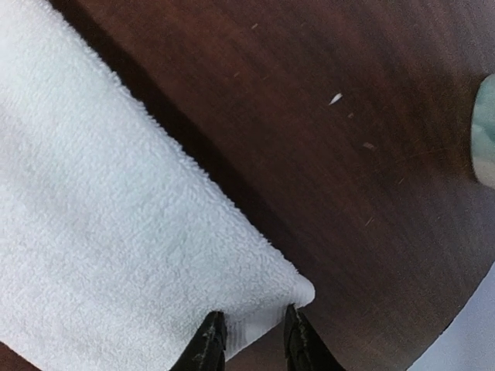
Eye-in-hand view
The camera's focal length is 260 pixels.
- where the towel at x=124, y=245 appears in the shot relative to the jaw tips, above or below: Above.
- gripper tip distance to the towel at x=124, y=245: 0.057 meters.
